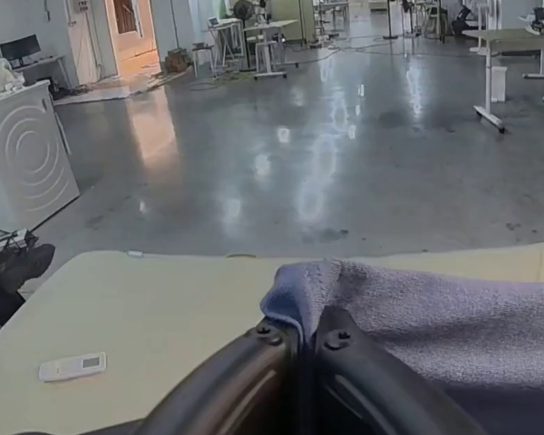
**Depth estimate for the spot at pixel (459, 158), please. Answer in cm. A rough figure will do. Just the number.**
236

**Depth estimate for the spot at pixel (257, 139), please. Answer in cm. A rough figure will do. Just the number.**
322

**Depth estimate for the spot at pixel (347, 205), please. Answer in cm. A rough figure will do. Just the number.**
209

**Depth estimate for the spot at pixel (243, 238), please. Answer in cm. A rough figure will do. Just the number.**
198

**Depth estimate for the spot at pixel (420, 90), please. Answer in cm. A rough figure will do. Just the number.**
377

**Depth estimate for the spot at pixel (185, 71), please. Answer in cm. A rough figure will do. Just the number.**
650

